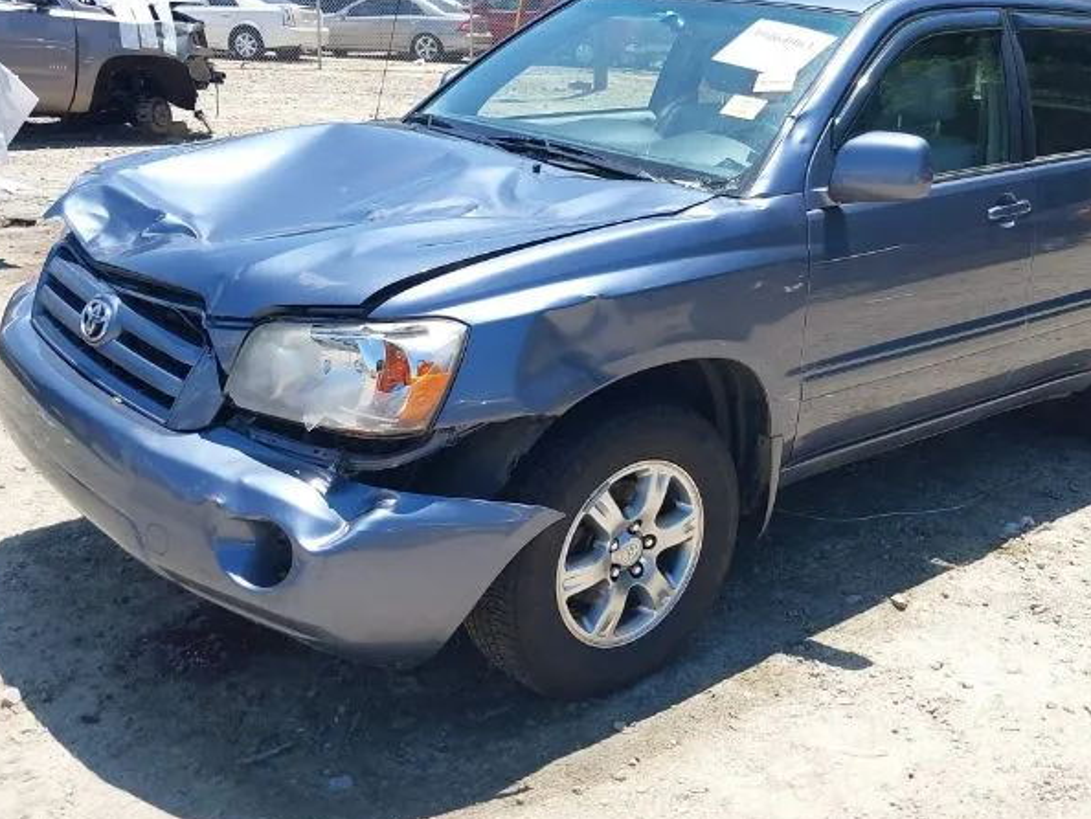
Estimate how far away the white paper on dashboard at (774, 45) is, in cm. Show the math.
Edge pixels: (712, 58), (836, 39)
Actual span ≈ 40.0 cm
Span in the image = √((836 − 712)² + (58 − 39)²) = 125 px
Focal length ≈ 1290 px
Depth = focal length × actual span ÷ span in the image = 1290 × 40.0 ÷ 125 = 412.8 cm
